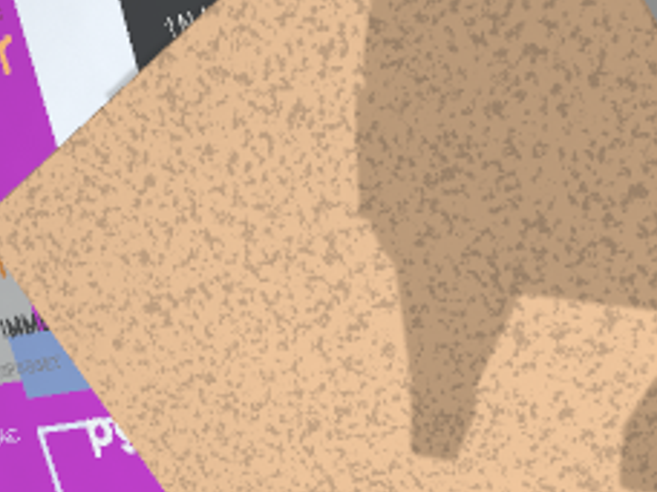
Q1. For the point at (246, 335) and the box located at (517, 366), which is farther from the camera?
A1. The point at (246, 335)

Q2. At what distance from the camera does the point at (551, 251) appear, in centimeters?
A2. Roughly 12.2 centimeters

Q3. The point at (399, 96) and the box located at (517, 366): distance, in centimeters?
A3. Roughly 5.8 centimeters

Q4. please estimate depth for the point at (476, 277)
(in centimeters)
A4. Roughly 12.9 centimeters

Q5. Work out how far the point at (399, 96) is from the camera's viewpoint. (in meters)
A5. Roughly 0.133 meters

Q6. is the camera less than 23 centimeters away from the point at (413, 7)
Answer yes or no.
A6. Yes

